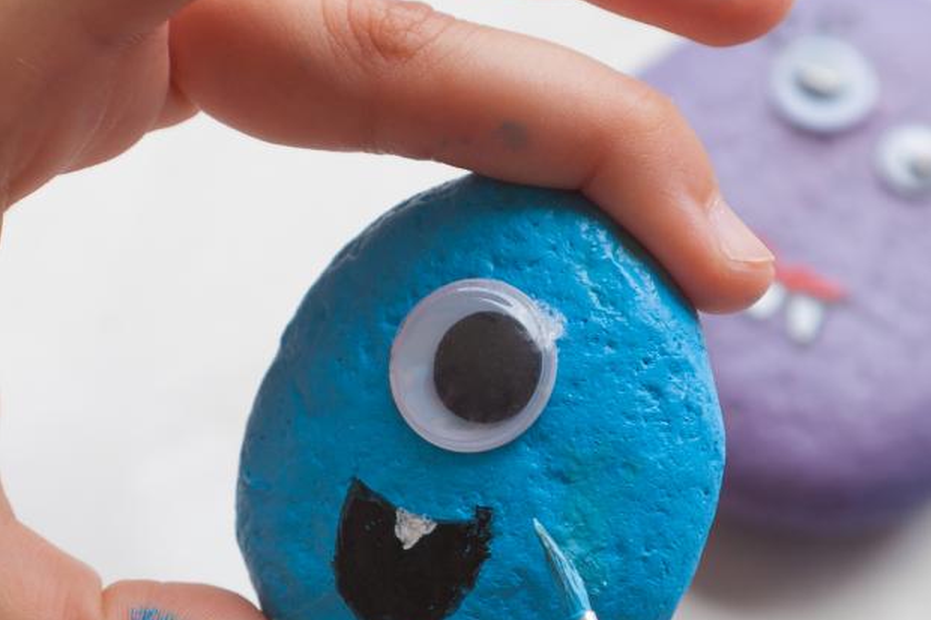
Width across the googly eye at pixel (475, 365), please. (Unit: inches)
0.6 inches.
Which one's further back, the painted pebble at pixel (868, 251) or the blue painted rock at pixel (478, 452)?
The painted pebble.
